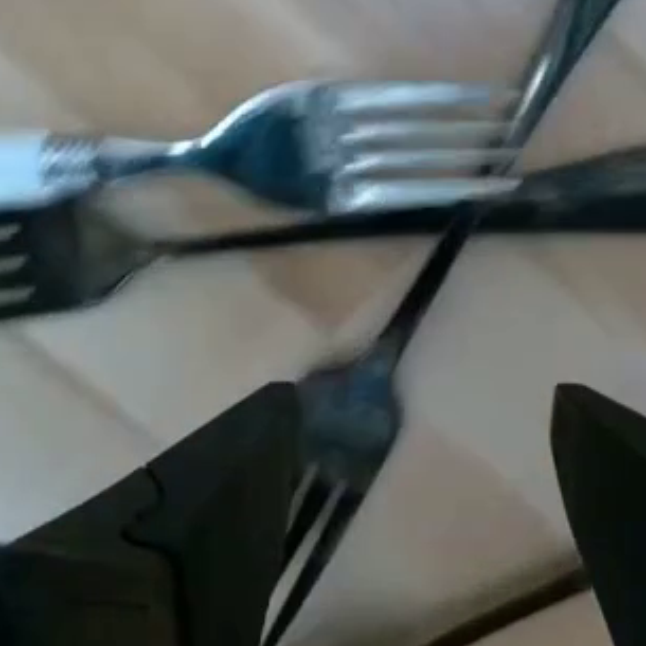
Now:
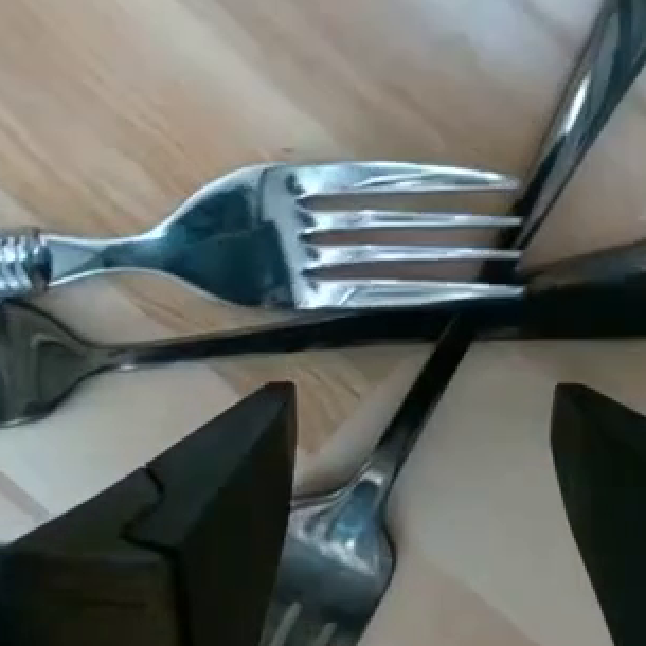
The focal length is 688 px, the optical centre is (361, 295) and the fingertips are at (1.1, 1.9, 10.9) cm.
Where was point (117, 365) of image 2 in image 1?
[168, 255]
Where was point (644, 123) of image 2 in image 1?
[612, 51]
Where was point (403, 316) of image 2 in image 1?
[413, 213]
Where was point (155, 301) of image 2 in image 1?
[203, 198]
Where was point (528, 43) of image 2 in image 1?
out of view
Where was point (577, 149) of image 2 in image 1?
[556, 76]
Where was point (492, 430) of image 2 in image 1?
[486, 310]
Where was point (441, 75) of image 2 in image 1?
[451, 8]
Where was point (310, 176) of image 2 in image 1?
[343, 93]
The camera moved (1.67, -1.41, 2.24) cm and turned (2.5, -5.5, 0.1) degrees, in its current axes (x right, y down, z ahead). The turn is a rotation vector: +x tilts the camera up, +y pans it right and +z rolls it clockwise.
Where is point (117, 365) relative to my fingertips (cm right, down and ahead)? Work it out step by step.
Match in image 1: (168, 255)
Lens distortion: small
Without the rotation = (168, 255) rotated by (-2.5, 5.5, -0.1) degrees = (238, 286)
Shift in x = 238 - 117 = 121 px
Pixels from centre = 238 - 361 = -123 px
Depth = (focal length × move right - pixels from centre × move ahead) / shift = (688 × 1.67 - (-123) × 2.24) / 121 = (1148.96 - (-275.52)) / 121 = 1424.48 / 121 = 11.8 cm
Right of the camera = (x - centre x) × depth / focal length = (117 - 361) × 11.8 / 688 = -4.2 cm
Down from the camera = (y - centre y) × depth / focal length = (365 - 295) × 11.8 / 688 = 1.2 cm
Offset = (right, down, depth) - fingertips = (-4.2, 1.2, 11.8) - (1.1, 1.9, 10.9) = (-5.3, -0.7, 0.9) cm
If I closed now, would that point be between the fingertips? no
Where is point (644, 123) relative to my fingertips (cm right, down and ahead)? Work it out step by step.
Match in image 1: (612, 51)
Lens distortion: small
Without the rotation = (612, 51) rotated by (-2.5, 5.5, -0.1) degrees = (685, 75)
Shift in y = 75 - 123 = -48 px
Pixels from centre = 75 - 295 = -220 px
Depth = (focal length × move down - pixels from centre × move ahead) / shift = (688 × (-1.41) - (-220) × 2.24) / (-48) = (-970.08 - (-492.8)) / (-48) = -477.28 / (-48) = 9.9 cm
Right of the camera = (x - centre x) × depth / focal length = (644 - 361) × 9.9 / 688 = 4.1 cm
Down from the camera = (y - centre y) × depth / focal length = (123 - 295) × 9.9 / 688 = -2.5 cm
Offset = (right, down, depth) - fingertips = (4.1, -2.5, 9.9) - (1.1, 1.9, 10.9) = (3.0, -4.4, -1.0) cm
If I closed now, would that point be between the fingertips? no
